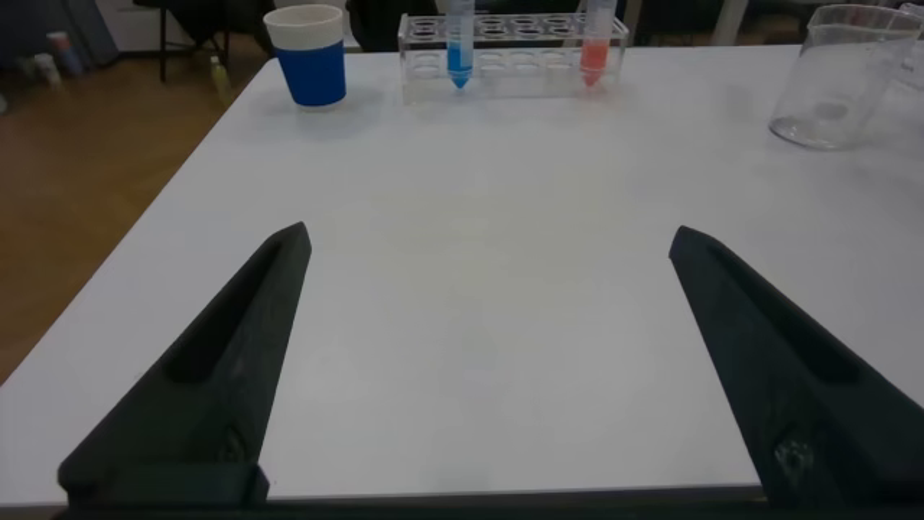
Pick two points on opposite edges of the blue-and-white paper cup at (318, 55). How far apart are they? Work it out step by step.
Real size ~ 6.4 cm
Edge pixels: (278, 60), (343, 53)
Size in pixels = sqrt((343 - 278)**2 + (60 - 53)**2) = 65 px
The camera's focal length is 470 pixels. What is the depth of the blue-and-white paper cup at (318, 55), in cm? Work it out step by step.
Depth = focal length * real size / size in pixels = 470 * 6.4 / 65 = 46.3 cm
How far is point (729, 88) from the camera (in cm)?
53.8
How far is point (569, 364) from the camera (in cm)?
26.2
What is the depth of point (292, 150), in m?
0.440
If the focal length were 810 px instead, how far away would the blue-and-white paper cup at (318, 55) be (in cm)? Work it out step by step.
Depth = focal length * real size / size in pixels = 810 * 6.4 / 65 = 79.8 cm
